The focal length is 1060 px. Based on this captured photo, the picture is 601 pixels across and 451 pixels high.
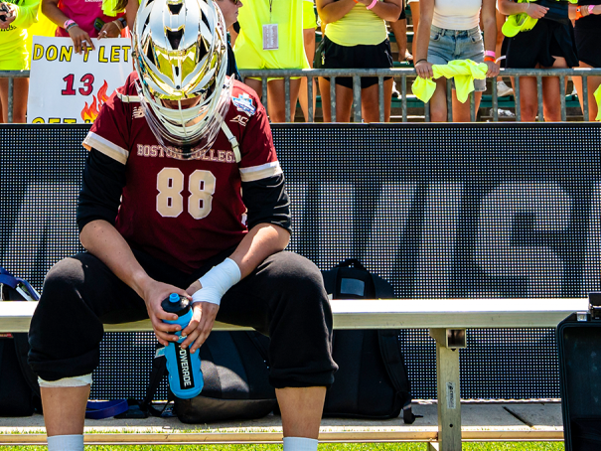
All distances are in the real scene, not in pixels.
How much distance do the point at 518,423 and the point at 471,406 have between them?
1.42ft

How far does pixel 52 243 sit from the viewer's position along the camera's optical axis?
5.55 metres

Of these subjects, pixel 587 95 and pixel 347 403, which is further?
pixel 587 95

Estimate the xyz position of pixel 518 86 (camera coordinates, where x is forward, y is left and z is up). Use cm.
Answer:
(653, -130, 84)

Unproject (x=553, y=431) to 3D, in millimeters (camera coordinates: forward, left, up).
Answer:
(4962, -1146, -939)

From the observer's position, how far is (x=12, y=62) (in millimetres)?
7563

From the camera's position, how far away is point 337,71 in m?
6.42

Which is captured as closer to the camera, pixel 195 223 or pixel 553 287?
pixel 195 223

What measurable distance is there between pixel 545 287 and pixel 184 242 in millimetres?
2455

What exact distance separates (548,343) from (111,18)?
351 cm

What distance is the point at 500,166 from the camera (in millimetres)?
5840

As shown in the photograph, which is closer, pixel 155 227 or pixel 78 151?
pixel 155 227

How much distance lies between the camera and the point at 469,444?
15.7 ft

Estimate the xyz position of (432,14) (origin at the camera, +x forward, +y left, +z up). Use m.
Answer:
(7.83, -0.95, 1.54)

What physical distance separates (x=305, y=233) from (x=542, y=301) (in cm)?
150

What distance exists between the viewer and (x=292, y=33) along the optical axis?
7859 mm

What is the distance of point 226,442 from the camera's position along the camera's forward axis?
15.5 feet

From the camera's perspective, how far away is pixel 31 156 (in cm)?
564

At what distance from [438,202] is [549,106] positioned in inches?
74.5

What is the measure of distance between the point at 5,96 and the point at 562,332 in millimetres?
4684

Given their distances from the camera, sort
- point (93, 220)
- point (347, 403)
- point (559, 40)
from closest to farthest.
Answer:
point (93, 220)
point (347, 403)
point (559, 40)

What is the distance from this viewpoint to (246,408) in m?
5.25

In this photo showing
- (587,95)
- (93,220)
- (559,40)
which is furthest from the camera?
(559,40)
